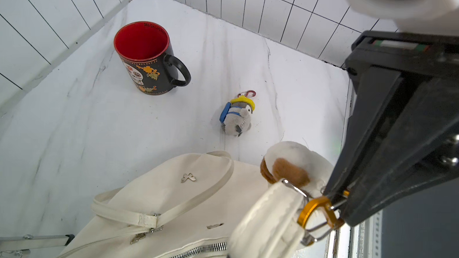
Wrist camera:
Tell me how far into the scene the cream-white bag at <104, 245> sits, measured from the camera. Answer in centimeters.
23.3 cm

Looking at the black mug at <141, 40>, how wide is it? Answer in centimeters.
9.6 cm

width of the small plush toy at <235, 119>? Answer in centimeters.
6.2 cm

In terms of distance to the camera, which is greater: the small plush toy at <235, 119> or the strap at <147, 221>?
the small plush toy

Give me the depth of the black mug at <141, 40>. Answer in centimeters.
42.0 cm

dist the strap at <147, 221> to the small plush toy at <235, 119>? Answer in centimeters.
22.8 cm

